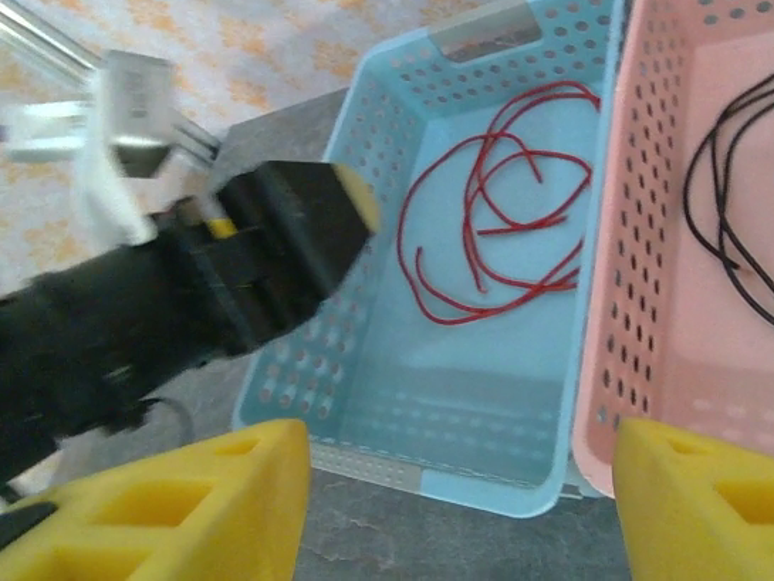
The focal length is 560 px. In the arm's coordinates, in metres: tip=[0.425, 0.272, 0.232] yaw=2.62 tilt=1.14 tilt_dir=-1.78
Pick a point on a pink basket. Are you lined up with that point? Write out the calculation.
Pink basket: at (625, 183)
Where the gripper would land if it went straight down: (727, 542)
Gap right in the image ≈ 0.005 m, ignoring height (the point only appears left of the landing spot because of the viewpoint)
Gap up in the image ≈ 0.145 m
Image right, in the arm's axes = (cos(yaw), sin(yaw)) = (cos(2.62), sin(2.62)) = (-0.867, 0.498)
Image up, in the arm's axes = (-sin(yaw), cos(yaw)) = (-0.498, -0.867)
Move = gap right × image right + gap up × image up = 0.005 × (-0.867, 0.498) + 0.145 × (-0.498, -0.867) = (-0.077, -0.123) m
Target = tip + move = (0.425, 0.272) + (-0.077, -0.123) = (0.348, 0.149) m
Distance to move = √((-0.077)² + (-0.123)²) = 0.145 m
Lined up (within 0.02 m)? 0.145 ≥ 0.02, so no
